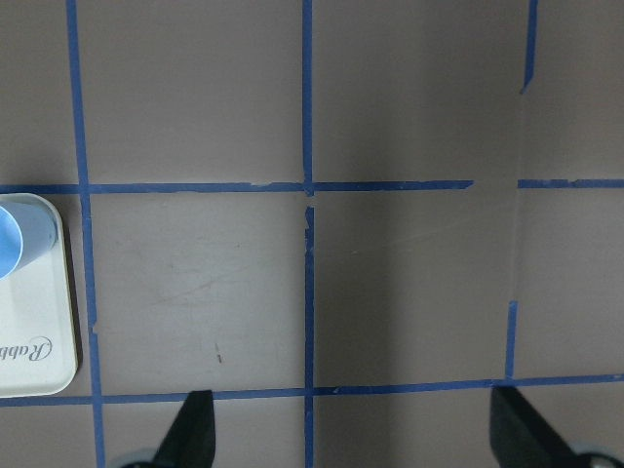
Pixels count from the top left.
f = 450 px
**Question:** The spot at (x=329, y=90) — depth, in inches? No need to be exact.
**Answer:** The spot at (x=329, y=90) sits about 19 inches away.

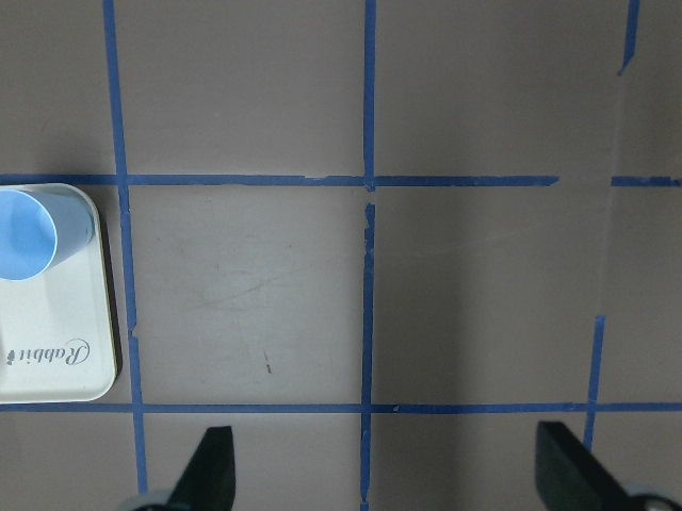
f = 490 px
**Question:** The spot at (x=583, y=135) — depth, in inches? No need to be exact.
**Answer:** The spot at (x=583, y=135) sits about 19 inches away.

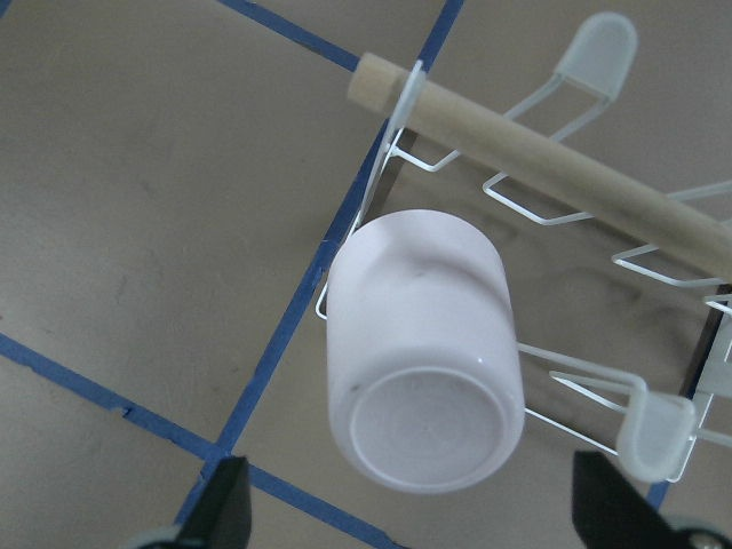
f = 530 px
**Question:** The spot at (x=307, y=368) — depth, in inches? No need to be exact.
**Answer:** The spot at (x=307, y=368) sits about 12 inches away.

